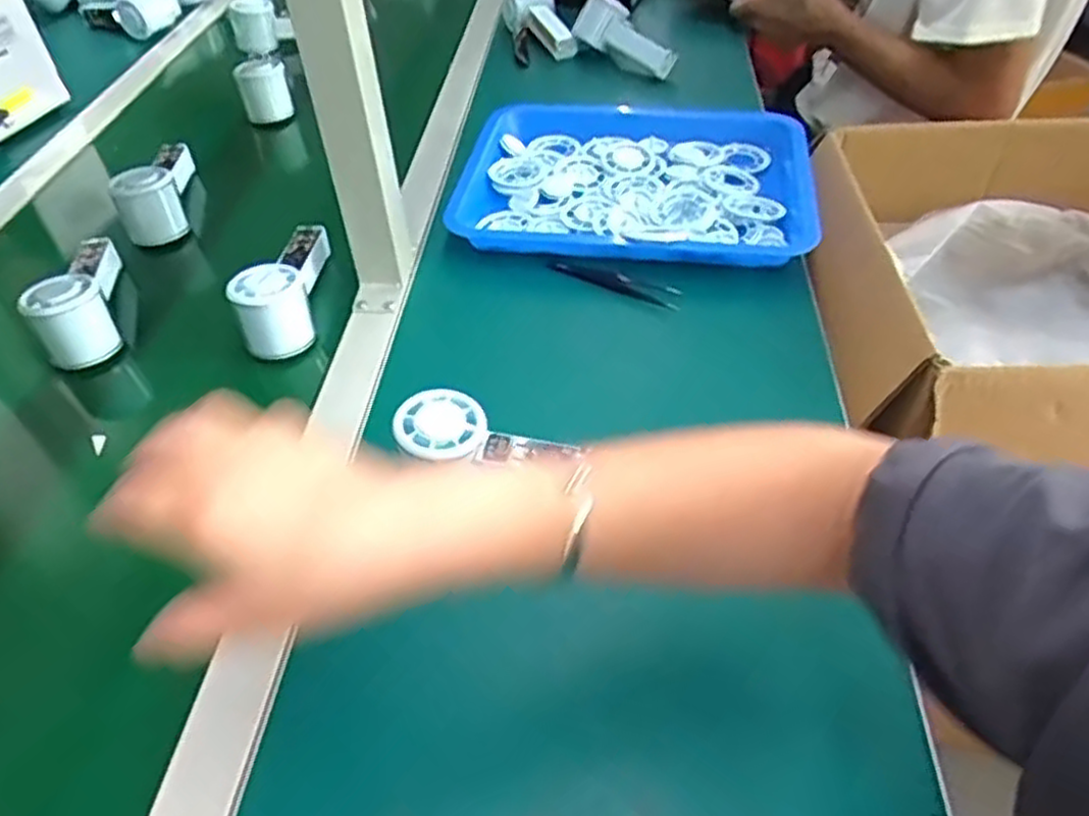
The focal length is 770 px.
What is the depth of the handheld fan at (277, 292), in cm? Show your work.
Edge pixels: (297, 226), (296, 356)
Real span ≈ 10.9 cm
Span in the image = √((297 - 296)² + (356 - 226)²) = 130 px
Depth = focal length · real span / span in the image = 770 · 10.9 / 130 = 64.6 cm
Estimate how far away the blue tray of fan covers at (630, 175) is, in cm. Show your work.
Edge pixels: (459, 180), (818, 199)
Real span ≈ 34.5 cm
Span in the image = √((818 - 459)² + (199 - 180)²) = 360 px
Depth = focal length · real span / span in the image = 770 · 34.5 / 360 = 73.8 cm
